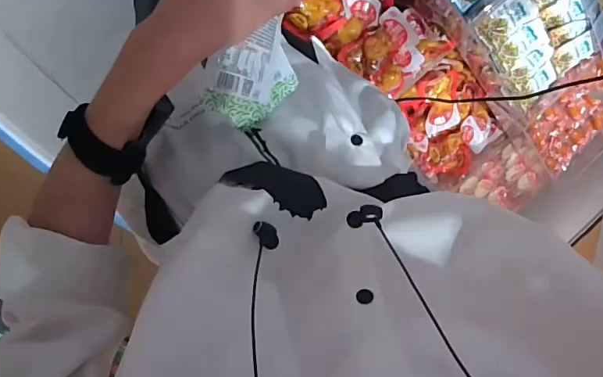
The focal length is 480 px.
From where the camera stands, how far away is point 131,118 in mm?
314

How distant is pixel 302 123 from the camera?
41.3 cm

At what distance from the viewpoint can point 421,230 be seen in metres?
0.353

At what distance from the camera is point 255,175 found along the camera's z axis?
13.52 inches

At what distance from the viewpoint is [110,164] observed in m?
0.315

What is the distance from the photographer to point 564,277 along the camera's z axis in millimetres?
283

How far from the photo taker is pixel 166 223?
394 mm

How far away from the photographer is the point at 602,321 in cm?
23.9
